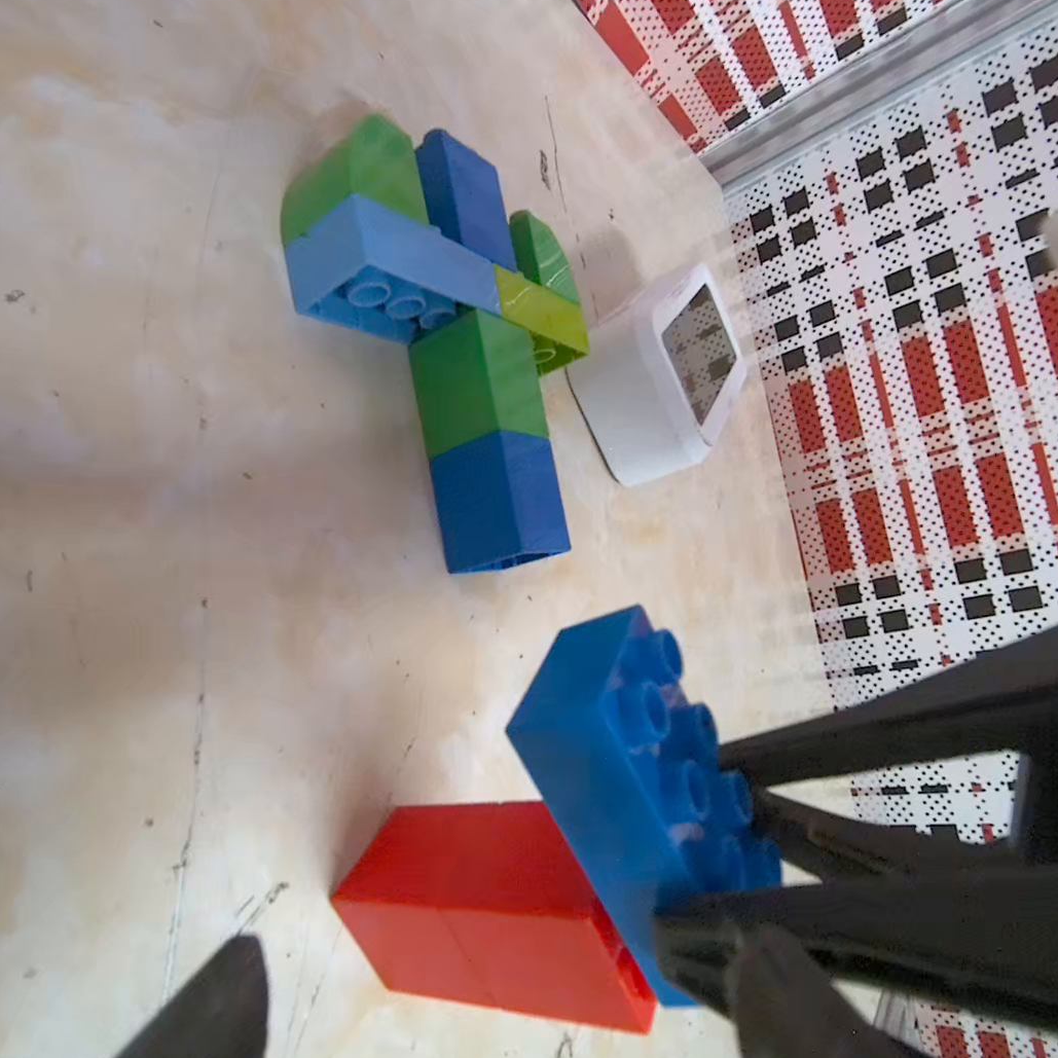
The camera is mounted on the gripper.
the blue brick near (x=495, y=479) real width	0.042m
width across the green end brick near (x=474, y=372)	0.042m
